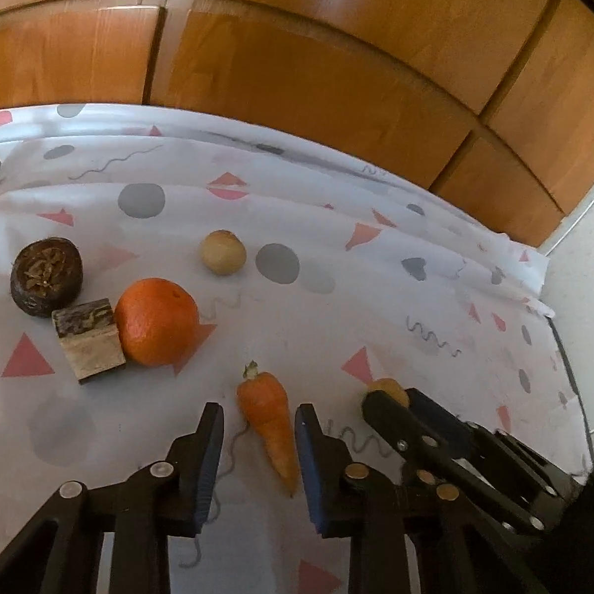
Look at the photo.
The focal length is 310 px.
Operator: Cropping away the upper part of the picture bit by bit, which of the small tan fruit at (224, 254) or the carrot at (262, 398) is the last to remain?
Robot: The carrot
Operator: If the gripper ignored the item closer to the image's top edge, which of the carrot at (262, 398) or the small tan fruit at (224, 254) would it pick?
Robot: The carrot
